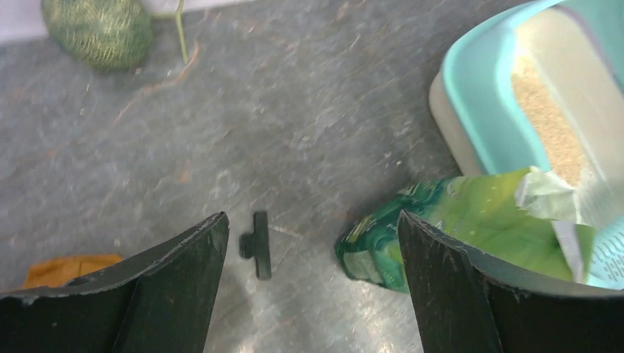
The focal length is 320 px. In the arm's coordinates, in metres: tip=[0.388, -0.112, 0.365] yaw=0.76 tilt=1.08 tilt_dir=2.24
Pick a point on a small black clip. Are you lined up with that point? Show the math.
Small black clip: pixel (254, 240)
Spot straight below the gripper: (272, 232)
Gap right in the image ≈ -0.028 m
Gap up in the image ≈ -0.012 m
Image right, in the arm's axes = (cos(yaw), sin(yaw)) = (cos(0.76), sin(0.76)) = (0.725, 0.689)
Image up, in the arm's axes = (-sin(yaw), cos(yaw)) = (-0.689, 0.725)
Move = gap right × image right + gap up × image up = -0.028 × (0.725, 0.689) + (-0.012) × (-0.689, 0.725) = (-0.012, -0.028) m
Goal = tip + move = (0.388, -0.112) + (-0.012, -0.028) = (0.376, -0.140) m
Distance to move = √((-0.012)² + (-0.028)²) = 0.030 m
Lined up (within 0.02 m)? 0.030 ≥ 0.02, so no
